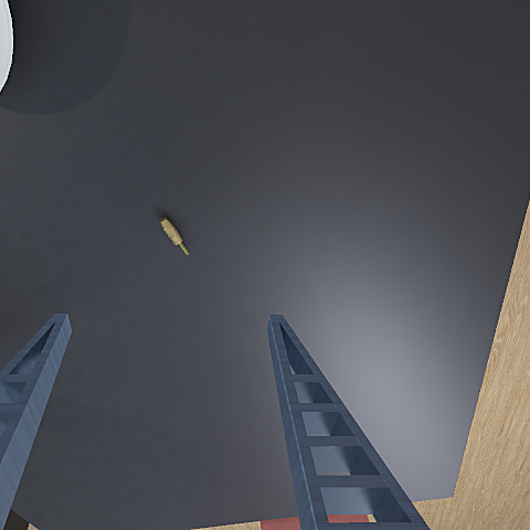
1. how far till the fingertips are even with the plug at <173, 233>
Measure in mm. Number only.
236
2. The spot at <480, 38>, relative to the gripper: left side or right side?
right
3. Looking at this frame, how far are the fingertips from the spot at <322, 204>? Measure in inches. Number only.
11.4
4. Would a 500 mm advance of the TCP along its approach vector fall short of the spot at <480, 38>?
No
